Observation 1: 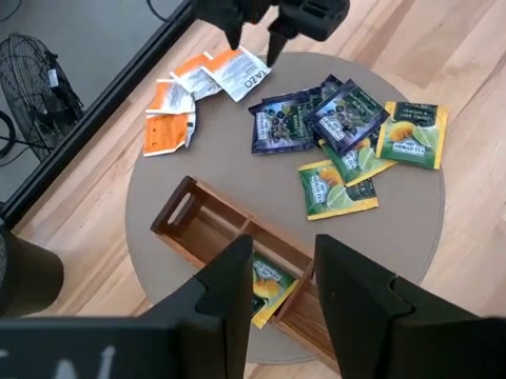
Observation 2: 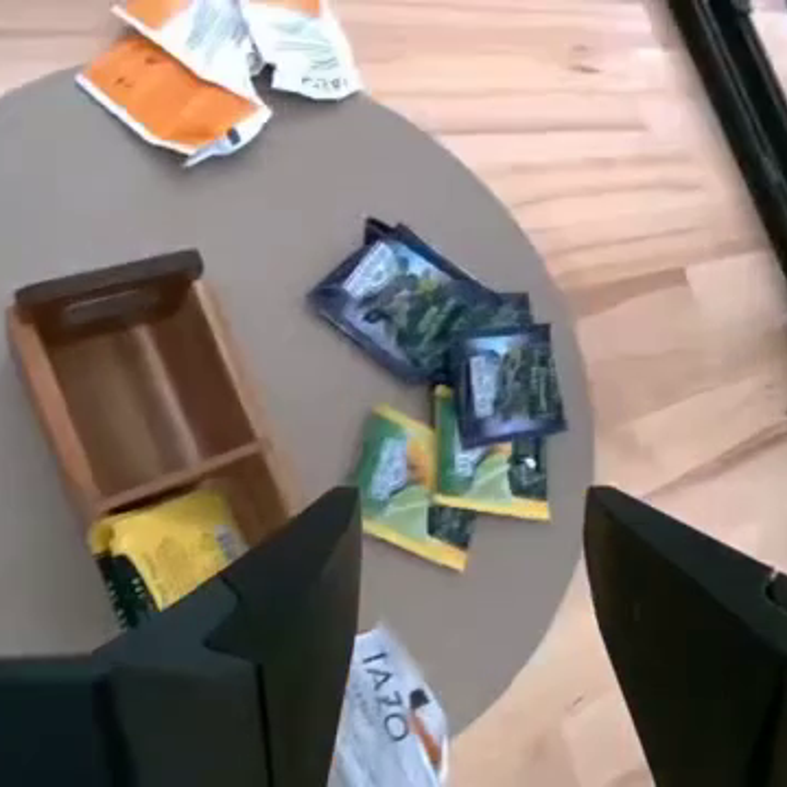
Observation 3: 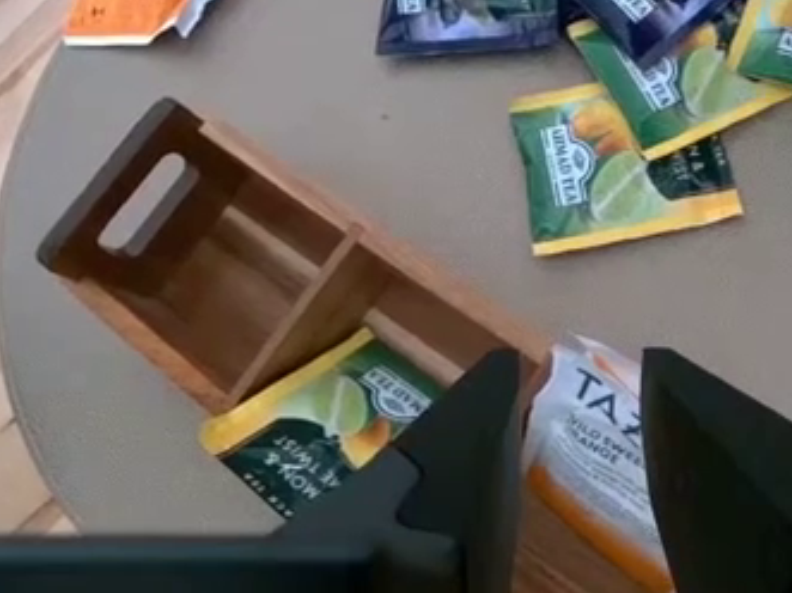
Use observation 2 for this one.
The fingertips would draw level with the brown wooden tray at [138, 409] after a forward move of 19.5 centimeters.
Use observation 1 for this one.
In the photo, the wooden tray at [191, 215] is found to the left of the gripper.
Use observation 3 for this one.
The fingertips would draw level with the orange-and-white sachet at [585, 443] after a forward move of 7.8 centimeters.
